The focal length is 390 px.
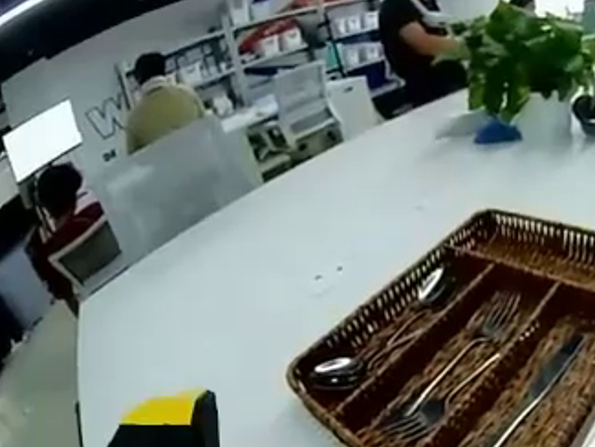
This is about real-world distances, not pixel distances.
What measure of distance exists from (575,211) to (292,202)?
24.82 inches

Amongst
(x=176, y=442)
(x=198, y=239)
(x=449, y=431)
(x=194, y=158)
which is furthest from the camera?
(x=194, y=158)

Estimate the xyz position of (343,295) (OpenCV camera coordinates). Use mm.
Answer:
(62, 101, 531)

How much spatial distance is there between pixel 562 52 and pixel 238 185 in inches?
37.73

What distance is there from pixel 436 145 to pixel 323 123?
6.638ft

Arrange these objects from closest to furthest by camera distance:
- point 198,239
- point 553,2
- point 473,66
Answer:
point 473,66 → point 198,239 → point 553,2

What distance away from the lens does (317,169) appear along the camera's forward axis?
1091 mm

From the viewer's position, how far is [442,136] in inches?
38.76

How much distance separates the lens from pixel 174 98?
83.01 inches

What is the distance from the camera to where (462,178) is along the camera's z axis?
0.717 metres

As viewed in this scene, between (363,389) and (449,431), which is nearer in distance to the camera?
(449,431)

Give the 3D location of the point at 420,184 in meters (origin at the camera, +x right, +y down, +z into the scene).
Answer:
(0.250, -0.082, 0.760)

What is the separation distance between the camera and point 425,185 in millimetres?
745

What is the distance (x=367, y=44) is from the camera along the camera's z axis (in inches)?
194.71

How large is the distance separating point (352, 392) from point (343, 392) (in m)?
0.042

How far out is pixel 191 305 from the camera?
26.67 inches

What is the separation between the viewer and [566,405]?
243mm

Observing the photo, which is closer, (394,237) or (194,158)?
(394,237)

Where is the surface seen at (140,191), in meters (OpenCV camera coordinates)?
(-0.474, -0.092, 1.073)

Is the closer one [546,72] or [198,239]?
[546,72]

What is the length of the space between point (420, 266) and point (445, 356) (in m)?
0.124

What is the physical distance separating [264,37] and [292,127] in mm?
2514

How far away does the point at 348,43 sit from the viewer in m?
4.869
